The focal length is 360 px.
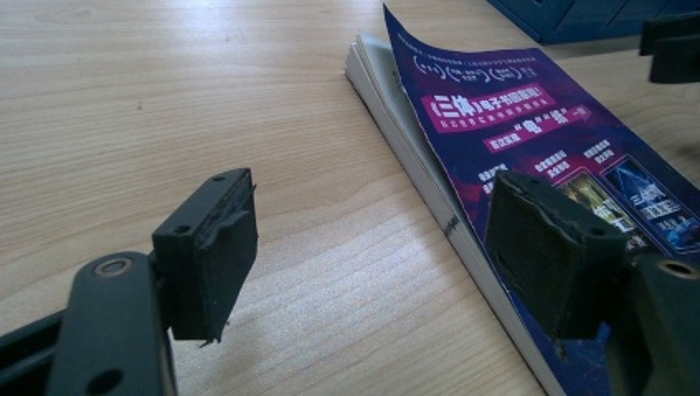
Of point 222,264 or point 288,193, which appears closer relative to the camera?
point 222,264

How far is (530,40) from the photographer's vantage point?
32.8 cm

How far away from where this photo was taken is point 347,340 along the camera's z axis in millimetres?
133

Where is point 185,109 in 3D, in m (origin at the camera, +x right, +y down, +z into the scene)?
(-0.085, -0.046, 0.185)

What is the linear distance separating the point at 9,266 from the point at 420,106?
0.187m

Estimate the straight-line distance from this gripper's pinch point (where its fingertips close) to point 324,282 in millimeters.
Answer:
56

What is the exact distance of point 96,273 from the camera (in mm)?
67

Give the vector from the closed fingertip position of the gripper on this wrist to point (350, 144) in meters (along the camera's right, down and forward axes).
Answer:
(-0.004, -0.025, 0.088)

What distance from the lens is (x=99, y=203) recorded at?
14.5cm

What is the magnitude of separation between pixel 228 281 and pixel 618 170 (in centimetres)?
23.7

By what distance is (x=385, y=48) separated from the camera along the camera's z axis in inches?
8.64

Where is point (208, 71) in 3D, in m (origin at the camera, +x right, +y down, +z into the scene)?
(-0.082, -0.073, 0.207)

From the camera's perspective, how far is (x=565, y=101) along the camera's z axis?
0.254 meters

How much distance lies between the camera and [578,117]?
24.5 centimetres

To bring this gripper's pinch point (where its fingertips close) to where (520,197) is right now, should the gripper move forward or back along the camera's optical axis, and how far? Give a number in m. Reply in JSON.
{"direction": "back", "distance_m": 0.020}

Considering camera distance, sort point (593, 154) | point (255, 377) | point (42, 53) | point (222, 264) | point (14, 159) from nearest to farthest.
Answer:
1. point (222, 264)
2. point (255, 377)
3. point (14, 159)
4. point (42, 53)
5. point (593, 154)

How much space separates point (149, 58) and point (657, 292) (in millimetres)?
240

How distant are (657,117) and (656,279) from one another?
313 mm

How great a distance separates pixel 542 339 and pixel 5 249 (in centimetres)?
20.2

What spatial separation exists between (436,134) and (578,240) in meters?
0.124

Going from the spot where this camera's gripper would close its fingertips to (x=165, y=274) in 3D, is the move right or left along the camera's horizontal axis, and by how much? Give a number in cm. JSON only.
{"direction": "left", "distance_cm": 4.1}

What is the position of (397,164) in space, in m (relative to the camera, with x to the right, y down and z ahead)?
(0.025, -0.018, 0.195)

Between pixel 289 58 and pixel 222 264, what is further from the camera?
pixel 289 58

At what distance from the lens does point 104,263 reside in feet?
0.227

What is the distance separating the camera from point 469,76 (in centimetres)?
24.2

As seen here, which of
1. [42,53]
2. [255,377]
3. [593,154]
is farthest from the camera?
[593,154]

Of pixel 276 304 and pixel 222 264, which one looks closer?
pixel 222 264
